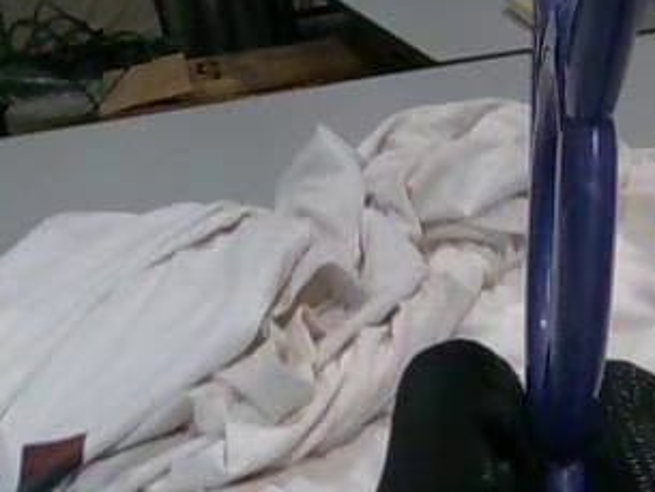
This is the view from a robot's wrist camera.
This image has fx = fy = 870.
Q1. How far away does the point at x=580, y=93 sit from the point where this was shot?
[a] 0.04 meters
[b] 0.02 meters
[c] 0.07 meters
[d] 0.12 meters
A1. [c] 0.07 meters

Q2. Check: the point at x=144, y=437 nearer than 0.2 meters to camera?
[a] Yes
[b] No
A2. [b] No

Q3. Is the point at x=561, y=183 more than 0.05 meters from where the picture was taken?
[a] No
[b] Yes
A3. [b] Yes

